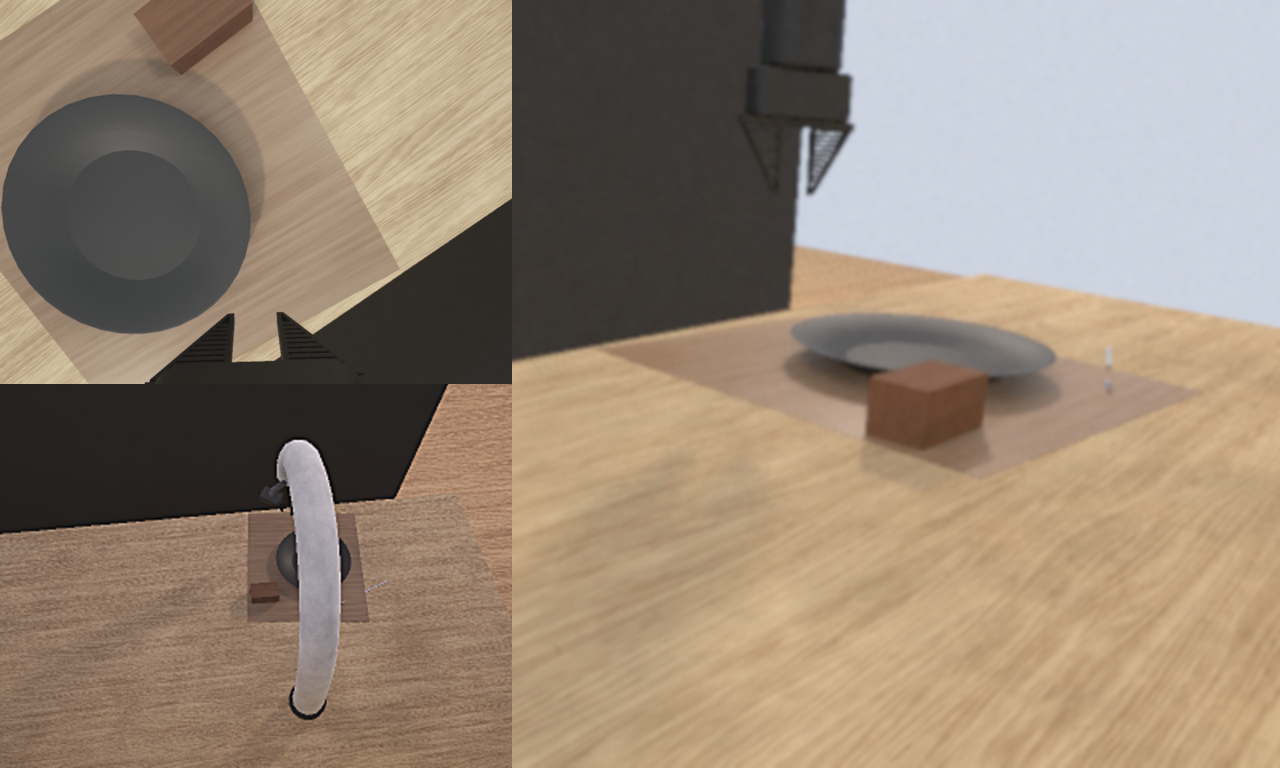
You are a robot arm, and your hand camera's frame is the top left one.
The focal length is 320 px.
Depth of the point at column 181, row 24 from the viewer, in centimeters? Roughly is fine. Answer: 23 centimeters
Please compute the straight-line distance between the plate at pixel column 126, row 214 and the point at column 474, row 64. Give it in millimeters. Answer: 337 millimeters
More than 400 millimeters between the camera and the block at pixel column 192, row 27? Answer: no
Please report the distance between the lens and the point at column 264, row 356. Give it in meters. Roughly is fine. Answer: 0.32 meters
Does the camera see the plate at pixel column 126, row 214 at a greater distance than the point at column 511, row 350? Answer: no
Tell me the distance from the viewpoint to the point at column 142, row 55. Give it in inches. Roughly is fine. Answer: 11 inches
